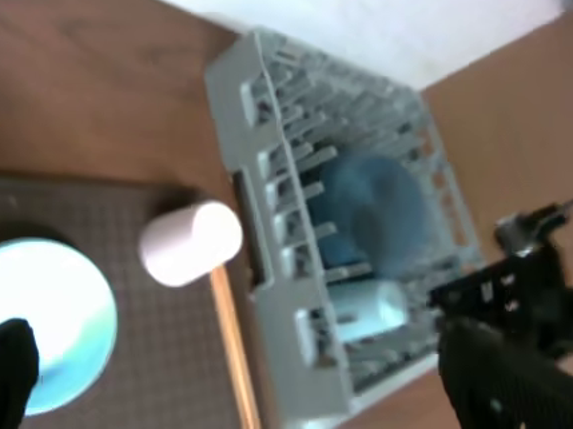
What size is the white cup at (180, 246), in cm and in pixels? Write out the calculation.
Physical span ≈ 10.3 cm
Opposite edges: (145, 264), (237, 218)
Apparent span = sqrt((237 - 145)^2 + (264 - 218)^2) = 103 px
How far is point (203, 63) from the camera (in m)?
0.617
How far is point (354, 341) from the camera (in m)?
0.559
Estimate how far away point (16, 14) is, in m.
0.445
